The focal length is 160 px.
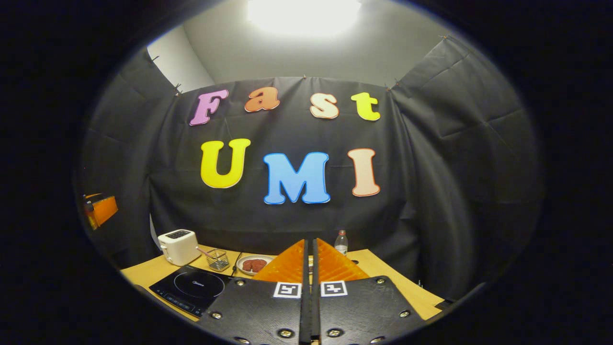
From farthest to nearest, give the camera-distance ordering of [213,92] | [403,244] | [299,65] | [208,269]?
[299,65], [213,92], [403,244], [208,269]

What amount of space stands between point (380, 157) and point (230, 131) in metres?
0.926

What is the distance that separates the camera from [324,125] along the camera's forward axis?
858mm

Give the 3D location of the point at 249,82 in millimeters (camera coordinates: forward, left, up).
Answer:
(891, 438, 794)

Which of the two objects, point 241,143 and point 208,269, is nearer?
point 208,269

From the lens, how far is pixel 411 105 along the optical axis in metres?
0.758

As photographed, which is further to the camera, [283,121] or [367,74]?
[367,74]

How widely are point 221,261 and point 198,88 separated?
54.00 inches

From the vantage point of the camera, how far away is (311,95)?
2.962ft

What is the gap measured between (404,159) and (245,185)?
3.091ft

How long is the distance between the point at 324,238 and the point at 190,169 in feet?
3.021

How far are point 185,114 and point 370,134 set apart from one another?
1303 mm

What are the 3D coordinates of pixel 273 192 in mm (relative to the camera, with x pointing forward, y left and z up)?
(776, 178, -98)

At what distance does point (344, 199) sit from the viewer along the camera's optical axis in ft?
2.618

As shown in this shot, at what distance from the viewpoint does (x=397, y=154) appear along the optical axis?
844 mm

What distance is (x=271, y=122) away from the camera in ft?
2.763

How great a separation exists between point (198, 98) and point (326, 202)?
124.3cm

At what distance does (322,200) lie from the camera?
78.4 cm

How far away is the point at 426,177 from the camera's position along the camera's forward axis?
25.52 inches

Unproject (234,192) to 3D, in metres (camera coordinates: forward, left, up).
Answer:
(0.765, 0.398, -0.100)

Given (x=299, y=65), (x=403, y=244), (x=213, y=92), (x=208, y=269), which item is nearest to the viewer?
(x=208, y=269)

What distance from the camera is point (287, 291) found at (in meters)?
0.057
